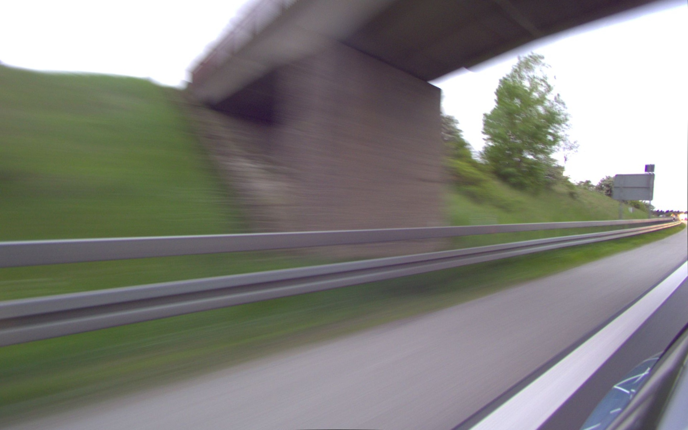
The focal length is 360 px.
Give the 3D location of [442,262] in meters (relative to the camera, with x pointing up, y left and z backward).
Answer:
(-0.88, -1.82, -6.29)

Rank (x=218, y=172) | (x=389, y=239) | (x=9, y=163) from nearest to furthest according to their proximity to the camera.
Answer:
(x=389, y=239)
(x=9, y=163)
(x=218, y=172)

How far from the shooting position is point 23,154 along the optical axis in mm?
7203

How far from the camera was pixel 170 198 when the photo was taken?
24.7 feet

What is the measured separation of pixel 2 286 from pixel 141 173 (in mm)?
3898

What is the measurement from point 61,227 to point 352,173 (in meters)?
5.83

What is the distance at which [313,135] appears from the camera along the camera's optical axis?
791 centimetres

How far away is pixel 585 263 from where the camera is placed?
10497 millimetres

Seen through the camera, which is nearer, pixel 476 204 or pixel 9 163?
pixel 9 163

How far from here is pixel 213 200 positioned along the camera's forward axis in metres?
8.86

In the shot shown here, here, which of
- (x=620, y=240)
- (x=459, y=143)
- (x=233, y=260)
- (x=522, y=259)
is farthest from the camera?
(x=459, y=143)

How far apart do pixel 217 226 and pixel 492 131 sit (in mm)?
27637

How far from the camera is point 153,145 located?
9.82 metres

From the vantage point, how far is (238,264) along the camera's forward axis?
6867 millimetres

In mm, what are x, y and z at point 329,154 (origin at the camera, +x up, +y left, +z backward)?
(1248, 219, -8224)

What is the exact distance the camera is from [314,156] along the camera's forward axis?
7.94 metres

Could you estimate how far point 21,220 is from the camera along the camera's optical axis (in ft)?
19.5

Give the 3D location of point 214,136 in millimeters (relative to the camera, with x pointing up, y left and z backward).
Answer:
(2668, 4642, -13239)

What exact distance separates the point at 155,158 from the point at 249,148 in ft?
14.9

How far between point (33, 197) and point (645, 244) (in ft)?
73.6

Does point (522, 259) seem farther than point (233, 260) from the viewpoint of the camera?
Yes

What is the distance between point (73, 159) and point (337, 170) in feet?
19.6

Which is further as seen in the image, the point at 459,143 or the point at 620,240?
the point at 459,143
